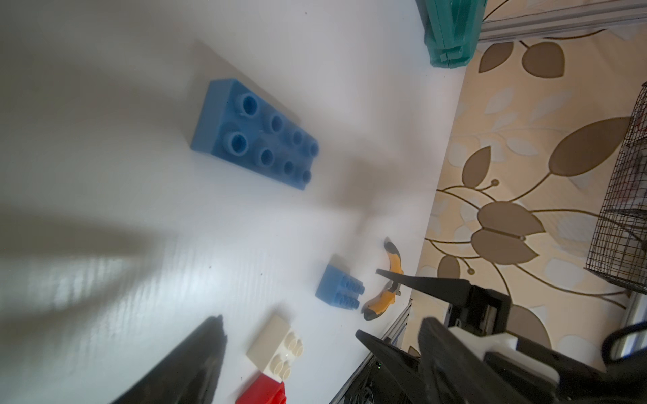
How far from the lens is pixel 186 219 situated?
0.356 ft

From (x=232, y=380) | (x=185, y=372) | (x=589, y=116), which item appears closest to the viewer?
(x=185, y=372)

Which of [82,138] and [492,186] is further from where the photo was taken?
[492,186]

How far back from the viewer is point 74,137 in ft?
0.243

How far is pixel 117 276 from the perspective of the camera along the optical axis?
92 millimetres

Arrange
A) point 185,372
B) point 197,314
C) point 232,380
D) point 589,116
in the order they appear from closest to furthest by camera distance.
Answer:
point 185,372 < point 197,314 < point 232,380 < point 589,116

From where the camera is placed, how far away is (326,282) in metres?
0.220

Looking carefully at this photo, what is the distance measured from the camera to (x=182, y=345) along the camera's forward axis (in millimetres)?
75

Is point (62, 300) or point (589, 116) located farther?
point (589, 116)

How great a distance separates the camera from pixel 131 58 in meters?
0.081

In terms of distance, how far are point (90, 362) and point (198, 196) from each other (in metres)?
0.074

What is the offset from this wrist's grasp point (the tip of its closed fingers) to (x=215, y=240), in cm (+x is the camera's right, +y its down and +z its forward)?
(-5.9, -3.0, 2.8)

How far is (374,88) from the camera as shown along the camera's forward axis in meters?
0.223

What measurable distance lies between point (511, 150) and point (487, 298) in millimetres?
555

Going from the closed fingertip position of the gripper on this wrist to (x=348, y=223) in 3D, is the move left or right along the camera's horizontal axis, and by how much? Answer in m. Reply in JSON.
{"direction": "right", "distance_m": 0.027}

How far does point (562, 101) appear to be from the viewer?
0.518 metres

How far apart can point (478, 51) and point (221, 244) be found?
797mm

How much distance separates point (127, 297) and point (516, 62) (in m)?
0.826

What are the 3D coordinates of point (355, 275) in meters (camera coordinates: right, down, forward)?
(0.041, 0.089, 0.289)

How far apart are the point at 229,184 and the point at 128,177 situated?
4.3 centimetres

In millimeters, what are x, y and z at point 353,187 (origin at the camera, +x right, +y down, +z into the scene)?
(31, -14, 233)

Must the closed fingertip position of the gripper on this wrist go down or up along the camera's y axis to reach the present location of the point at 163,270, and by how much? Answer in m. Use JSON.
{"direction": "up", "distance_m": 0.020}

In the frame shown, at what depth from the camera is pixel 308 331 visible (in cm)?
22.5

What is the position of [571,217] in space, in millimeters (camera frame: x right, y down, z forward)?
(558, 35, 506)

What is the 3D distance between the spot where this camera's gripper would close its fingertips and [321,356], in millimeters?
205

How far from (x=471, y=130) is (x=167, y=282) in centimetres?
73.7

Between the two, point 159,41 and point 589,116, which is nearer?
point 159,41
